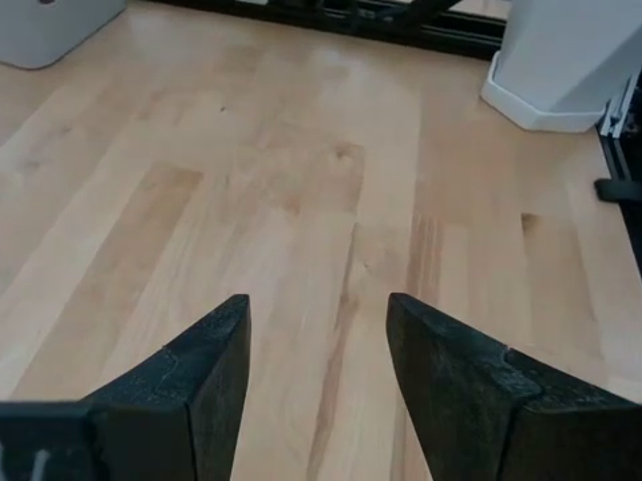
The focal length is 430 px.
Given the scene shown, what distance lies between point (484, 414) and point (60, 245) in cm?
33.6

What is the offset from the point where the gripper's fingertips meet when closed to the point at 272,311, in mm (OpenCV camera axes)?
(-35, 31, 195)

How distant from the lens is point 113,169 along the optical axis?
37.0 centimetres

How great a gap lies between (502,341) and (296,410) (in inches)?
6.08

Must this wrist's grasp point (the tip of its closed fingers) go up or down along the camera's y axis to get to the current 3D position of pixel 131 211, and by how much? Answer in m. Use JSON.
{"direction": "up", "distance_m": 0.044}

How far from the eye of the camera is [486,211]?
39.2 centimetres

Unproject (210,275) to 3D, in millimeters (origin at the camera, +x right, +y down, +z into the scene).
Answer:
(-82, 26, 317)

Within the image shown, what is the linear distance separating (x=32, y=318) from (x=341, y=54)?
43.2 centimetres

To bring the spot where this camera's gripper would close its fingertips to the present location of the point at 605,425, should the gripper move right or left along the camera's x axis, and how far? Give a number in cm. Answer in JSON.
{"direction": "right", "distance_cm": 2.9}

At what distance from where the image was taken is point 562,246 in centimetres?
37.8

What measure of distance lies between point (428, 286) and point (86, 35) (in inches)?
18.57

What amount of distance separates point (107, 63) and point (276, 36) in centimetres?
20.2

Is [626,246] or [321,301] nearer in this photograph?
[321,301]

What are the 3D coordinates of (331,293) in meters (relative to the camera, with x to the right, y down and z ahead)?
(0.007, 0.039, 0.321)

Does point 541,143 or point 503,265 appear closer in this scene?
point 503,265

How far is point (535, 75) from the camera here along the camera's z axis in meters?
0.438

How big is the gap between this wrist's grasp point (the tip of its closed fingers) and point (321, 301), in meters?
0.207

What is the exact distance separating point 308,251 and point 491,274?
144 millimetres

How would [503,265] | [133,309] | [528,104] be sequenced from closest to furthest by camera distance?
[133,309], [503,265], [528,104]

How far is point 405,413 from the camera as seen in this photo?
0.274 meters

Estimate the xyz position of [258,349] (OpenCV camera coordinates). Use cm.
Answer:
(-4.2, 7.3, 28.7)

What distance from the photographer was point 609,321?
0.337m

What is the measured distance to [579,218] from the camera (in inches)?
15.78

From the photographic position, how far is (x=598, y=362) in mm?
314

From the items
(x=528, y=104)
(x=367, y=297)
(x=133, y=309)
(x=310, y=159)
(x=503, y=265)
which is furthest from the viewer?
(x=528, y=104)

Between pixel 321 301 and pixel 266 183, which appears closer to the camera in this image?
pixel 321 301

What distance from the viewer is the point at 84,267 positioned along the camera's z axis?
306 mm
